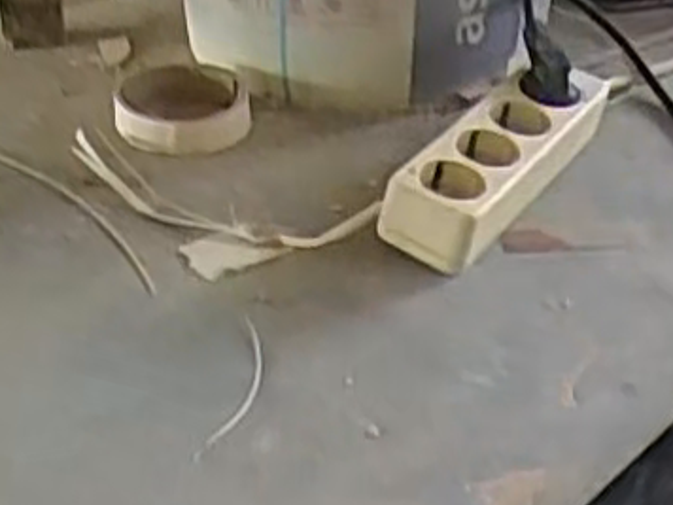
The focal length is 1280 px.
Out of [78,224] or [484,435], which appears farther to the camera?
[78,224]

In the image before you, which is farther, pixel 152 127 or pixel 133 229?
pixel 152 127

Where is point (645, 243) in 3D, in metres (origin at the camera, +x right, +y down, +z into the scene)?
(0.175, -0.005, 0.742)

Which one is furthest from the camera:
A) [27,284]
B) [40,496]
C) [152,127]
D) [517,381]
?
[152,127]

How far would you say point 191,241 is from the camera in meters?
0.741

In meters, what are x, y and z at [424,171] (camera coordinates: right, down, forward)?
(0.049, -0.046, 0.725)

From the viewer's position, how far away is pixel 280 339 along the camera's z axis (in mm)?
663

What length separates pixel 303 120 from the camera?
86.0 cm

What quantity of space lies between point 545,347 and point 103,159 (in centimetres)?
31.3

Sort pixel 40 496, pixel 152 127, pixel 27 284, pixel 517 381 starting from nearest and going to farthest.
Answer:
pixel 40 496 < pixel 517 381 < pixel 27 284 < pixel 152 127

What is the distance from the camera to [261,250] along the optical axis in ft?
2.401

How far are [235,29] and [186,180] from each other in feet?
0.501

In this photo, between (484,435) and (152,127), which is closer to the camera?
(484,435)

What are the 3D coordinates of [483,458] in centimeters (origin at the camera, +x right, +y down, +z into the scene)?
(6.7, 9.4, 59.0)

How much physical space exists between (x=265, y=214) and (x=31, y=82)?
0.886ft

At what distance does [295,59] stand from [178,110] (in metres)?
0.093

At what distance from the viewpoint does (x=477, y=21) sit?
0.860m

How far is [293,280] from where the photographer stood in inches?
27.92

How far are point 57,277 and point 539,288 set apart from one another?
0.268 metres

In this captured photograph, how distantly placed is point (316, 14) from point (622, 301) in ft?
0.941

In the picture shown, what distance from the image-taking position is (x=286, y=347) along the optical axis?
25.90 inches

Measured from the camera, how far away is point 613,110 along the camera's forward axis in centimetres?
88.9

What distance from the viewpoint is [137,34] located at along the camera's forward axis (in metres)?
1.012
